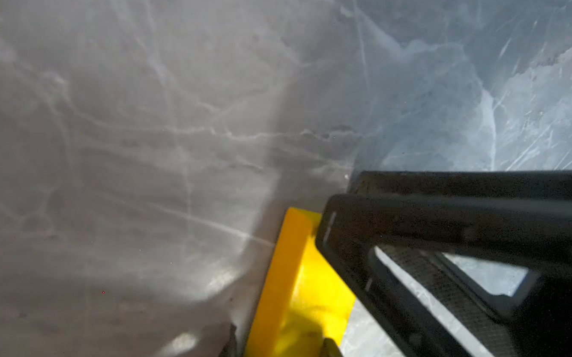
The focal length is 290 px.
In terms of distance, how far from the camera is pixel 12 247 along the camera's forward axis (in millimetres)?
61

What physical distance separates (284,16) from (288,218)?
0.056m

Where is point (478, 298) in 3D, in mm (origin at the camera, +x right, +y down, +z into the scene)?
(64, 38, 95)

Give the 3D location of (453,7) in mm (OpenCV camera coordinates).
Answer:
(66, -62, 117)

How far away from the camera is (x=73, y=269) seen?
67 mm

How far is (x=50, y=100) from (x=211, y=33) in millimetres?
38

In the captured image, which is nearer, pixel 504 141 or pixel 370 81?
pixel 370 81

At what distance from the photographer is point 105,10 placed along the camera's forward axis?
0.205 ft

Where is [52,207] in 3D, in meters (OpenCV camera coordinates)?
(-0.052, 0.006, 0.063)

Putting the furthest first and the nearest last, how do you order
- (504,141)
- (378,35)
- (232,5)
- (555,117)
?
(555,117)
(504,141)
(378,35)
(232,5)

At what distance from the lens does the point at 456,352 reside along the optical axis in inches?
2.53

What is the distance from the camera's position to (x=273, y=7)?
0.080m

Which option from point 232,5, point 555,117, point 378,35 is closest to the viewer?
point 232,5

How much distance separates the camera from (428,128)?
0.123 metres

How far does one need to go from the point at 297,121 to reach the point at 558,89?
0.184m

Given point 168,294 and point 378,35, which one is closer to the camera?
point 168,294

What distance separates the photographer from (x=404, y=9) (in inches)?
4.11

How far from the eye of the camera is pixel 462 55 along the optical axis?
0.125 meters

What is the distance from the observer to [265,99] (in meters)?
0.084

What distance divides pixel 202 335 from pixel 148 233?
3.7 cm

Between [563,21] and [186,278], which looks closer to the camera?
[186,278]
